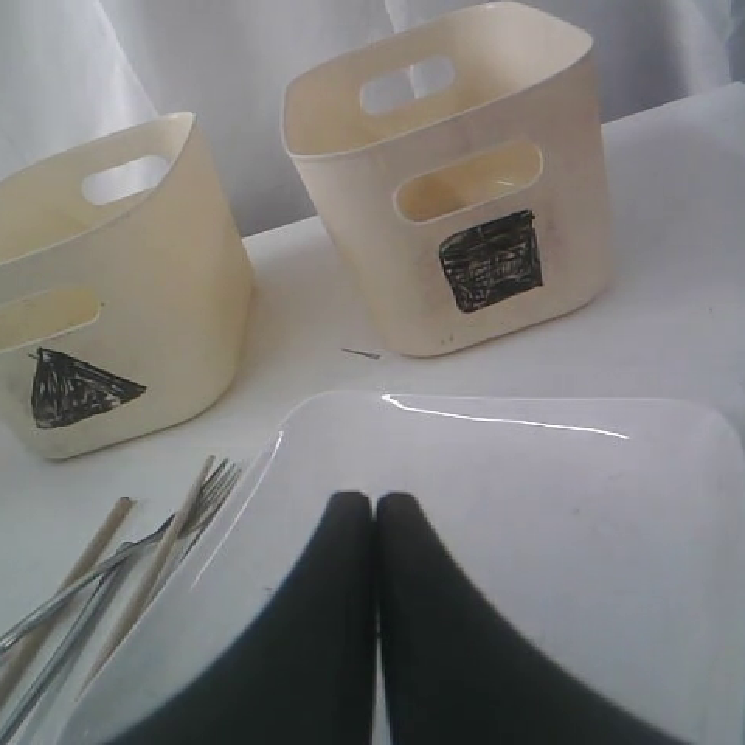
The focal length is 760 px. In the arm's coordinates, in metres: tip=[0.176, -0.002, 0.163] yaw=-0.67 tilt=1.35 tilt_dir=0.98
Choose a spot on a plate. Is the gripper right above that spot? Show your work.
Plate: at (567, 512)
Spot straight below the gripper: below the picture
Error right in the picture ≈ 0.036 m
Error up in the picture ≈ 0.152 m
Picture right, in the arm's axes = (cos(yaw), sin(yaw)) = (cos(-0.67), sin(-0.67)) = (0.784, -0.621)
Picture up, in the arm's axes = (-sin(yaw), cos(yaw)) = (0.621, 0.784)
Move = error right × picture right + error up × picture up = 0.036 × (0.784, -0.621) + 0.152 × (0.621, 0.784) = (0.123, 0.097) m
Goal = tip + move = (0.176, -0.002) + (0.123, 0.097) = (0.299, 0.095) m
Distance to move = √(0.123² + 0.097²) = 0.157 m
Lined up (within 0.02 m)? 0.157 ≥ 0.02, so no
